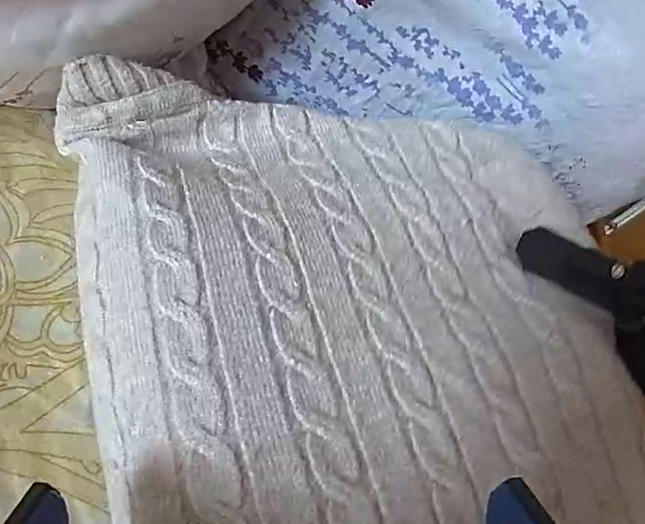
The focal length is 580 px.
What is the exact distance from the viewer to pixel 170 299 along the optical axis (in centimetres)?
15.4

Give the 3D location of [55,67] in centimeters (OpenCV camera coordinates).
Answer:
(-9.5, -7.4, 18.8)

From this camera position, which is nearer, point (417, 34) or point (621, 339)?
point (621, 339)

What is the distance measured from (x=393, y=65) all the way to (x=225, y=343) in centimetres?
18.8

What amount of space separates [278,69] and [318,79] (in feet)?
0.065

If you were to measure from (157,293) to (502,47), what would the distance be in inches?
8.73

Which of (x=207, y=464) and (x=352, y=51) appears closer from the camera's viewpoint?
(x=207, y=464)

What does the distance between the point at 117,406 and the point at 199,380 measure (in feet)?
0.074

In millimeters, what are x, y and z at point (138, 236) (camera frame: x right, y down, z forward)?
(-53, -8, 163)

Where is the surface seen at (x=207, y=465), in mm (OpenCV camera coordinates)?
(-27, 49, 131)

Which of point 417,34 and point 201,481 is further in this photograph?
point 417,34

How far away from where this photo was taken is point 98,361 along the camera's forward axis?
14.7 centimetres

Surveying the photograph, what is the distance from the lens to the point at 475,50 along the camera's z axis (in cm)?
28.0

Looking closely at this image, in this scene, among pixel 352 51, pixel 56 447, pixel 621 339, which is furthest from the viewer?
pixel 352 51

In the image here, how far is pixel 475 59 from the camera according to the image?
0.934ft

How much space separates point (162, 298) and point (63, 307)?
5.0 centimetres

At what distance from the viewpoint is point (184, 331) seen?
14.9 cm

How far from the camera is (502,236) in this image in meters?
0.230

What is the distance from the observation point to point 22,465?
13.9cm

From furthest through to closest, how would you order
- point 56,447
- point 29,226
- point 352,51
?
point 352,51 → point 29,226 → point 56,447

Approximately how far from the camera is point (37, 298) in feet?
0.570

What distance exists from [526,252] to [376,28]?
13.3 cm

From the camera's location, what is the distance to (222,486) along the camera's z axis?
5.05 inches
